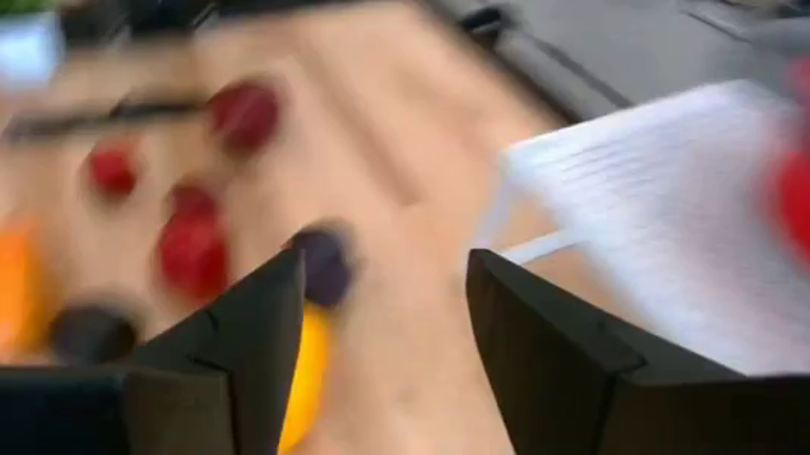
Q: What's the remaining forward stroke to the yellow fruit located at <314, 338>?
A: 140 mm
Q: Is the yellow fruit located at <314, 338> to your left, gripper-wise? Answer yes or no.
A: yes
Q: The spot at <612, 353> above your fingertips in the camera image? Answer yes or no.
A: no
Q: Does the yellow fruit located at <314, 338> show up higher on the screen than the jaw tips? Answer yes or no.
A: no
